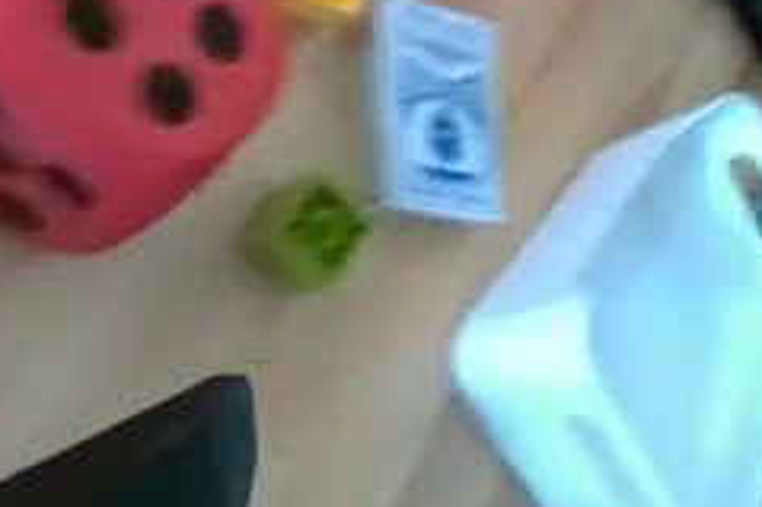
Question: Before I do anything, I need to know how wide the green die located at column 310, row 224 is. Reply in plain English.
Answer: The green die located at column 310, row 224: about 3.9 centimetres.

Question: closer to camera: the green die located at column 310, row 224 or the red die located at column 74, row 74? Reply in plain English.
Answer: The red die is nearer the lens.

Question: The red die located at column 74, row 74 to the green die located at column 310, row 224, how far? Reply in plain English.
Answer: I'd say 12.8 centimetres.

